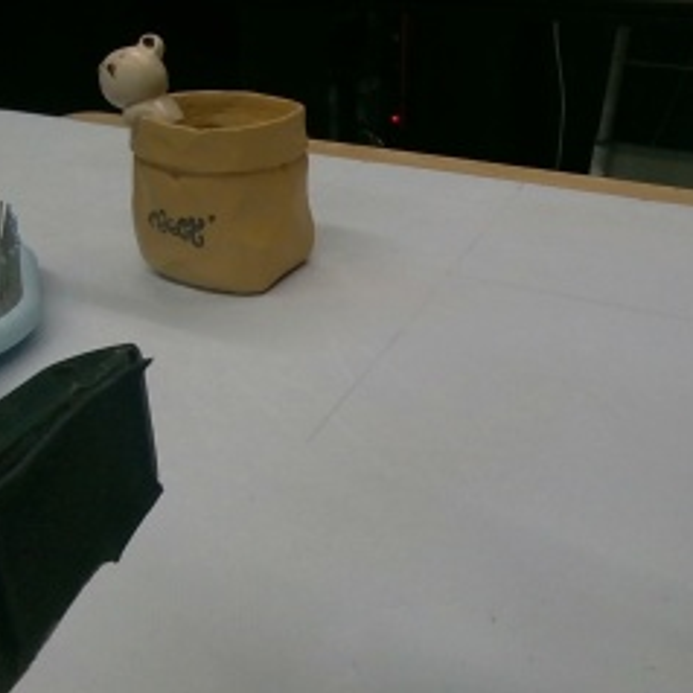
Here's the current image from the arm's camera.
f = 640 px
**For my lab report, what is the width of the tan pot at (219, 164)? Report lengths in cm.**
I'd estimate 7.7 cm.

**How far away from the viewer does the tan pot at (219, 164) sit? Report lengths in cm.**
About 26.2 cm from the camera.

